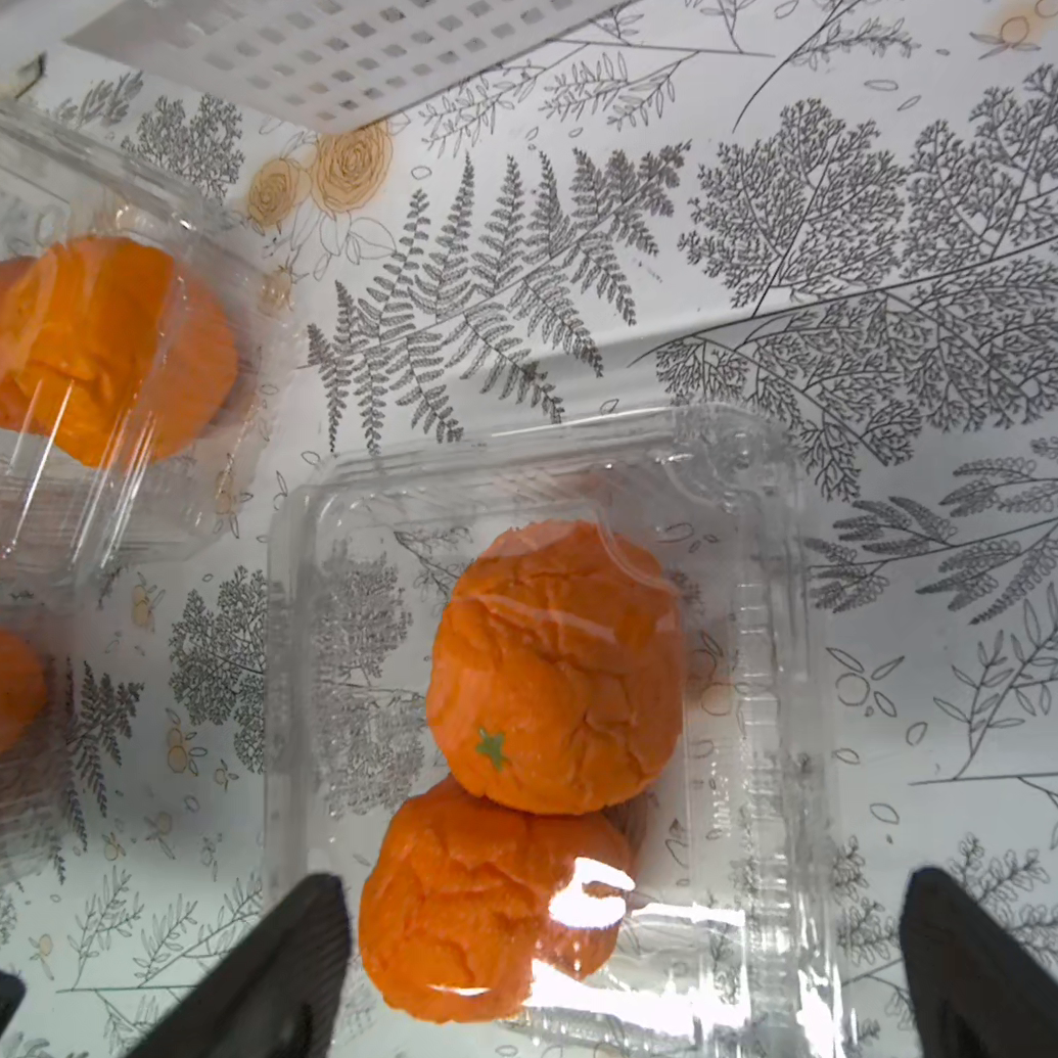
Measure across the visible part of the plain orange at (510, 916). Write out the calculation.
Physical span ≈ 6.2 cm
Edges: (366, 882), (615, 942)
Span in pixels = √((615 - 366)² + (942 - 882)²) = 256 px
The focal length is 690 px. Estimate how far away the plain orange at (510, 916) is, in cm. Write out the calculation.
Depth = focal length · physical span / span in pixels = 690 · 6.2 / 256 = 16.7 cm
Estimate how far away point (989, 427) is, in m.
0.176
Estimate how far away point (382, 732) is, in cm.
23.9
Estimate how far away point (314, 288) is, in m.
0.271
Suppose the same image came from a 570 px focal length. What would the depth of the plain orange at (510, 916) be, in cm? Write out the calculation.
Depth = focal length · physical span / span in pixels = 570 · 6.2 / 256 = 13.8 cm
